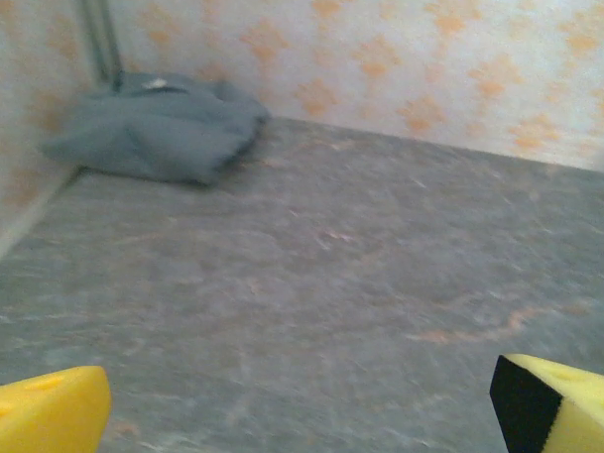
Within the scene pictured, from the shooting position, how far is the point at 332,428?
257mm

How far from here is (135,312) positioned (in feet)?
1.007

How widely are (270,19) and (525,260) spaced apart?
394 mm

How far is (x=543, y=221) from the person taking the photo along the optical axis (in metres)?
0.434

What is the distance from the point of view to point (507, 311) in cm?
33.9

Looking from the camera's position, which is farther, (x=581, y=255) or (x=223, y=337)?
(x=581, y=255)

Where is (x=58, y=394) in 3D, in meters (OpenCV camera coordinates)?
(-0.048, 0.033, 0.075)

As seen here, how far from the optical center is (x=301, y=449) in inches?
9.68

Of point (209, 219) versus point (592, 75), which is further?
point (592, 75)

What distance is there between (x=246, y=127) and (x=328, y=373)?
27.9 centimetres

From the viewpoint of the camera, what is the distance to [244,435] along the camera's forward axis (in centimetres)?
24.9

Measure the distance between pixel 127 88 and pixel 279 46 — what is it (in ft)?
0.632

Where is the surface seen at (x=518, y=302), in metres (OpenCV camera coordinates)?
(0.193, 0.068, 0.348)

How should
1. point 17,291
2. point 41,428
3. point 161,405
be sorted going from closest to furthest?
point 41,428 → point 161,405 → point 17,291

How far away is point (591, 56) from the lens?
43.6 centimetres

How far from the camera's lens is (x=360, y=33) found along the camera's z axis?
0.463m

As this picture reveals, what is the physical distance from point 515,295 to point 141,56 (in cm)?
54.0

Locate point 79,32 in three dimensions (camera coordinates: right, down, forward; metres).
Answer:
(-0.281, -0.246, 0.486)

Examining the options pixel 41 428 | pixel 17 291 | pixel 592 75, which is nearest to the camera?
pixel 41 428

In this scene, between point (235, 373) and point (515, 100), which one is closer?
point (235, 373)

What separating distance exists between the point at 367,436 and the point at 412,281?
0.146 metres

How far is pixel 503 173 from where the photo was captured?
0.495 metres

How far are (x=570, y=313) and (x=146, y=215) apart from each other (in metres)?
0.405
